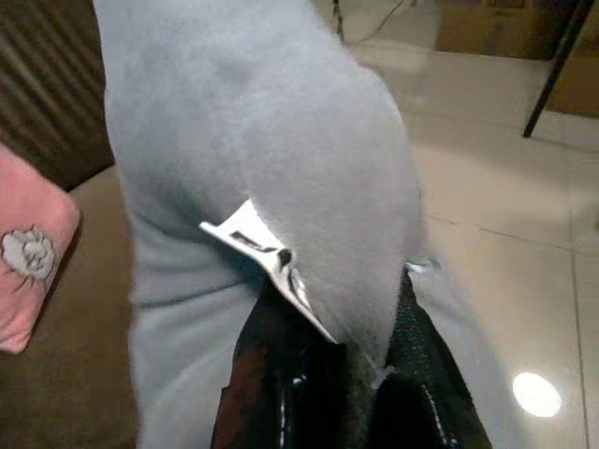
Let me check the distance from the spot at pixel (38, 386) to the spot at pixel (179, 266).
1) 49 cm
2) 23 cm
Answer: 1)
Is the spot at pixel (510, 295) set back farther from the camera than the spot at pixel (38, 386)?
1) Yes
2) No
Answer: 1)
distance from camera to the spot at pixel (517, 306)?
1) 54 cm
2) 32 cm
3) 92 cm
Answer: 3)
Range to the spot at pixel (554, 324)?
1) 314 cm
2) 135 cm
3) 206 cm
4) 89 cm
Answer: 4)
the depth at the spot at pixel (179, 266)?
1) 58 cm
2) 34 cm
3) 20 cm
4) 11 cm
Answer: 4)
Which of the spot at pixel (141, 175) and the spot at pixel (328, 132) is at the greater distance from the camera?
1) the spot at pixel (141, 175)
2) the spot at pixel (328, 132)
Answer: 1)
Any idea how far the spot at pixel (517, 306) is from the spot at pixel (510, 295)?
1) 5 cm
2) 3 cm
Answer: 2)
